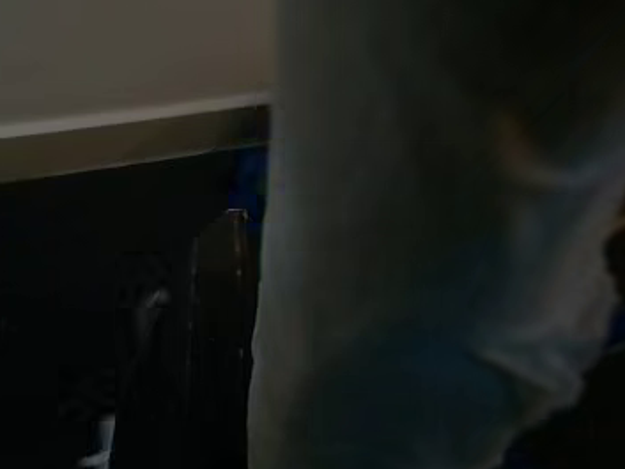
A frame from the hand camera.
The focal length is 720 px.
more distant of the point at column 420, row 130 / the point at column 181, row 326	the point at column 181, row 326
the point at column 494, row 220 depth from viewpoint	48mm
the point at column 257, row 413 range from camera	64mm
camera depth of the point at column 539, row 181	47mm
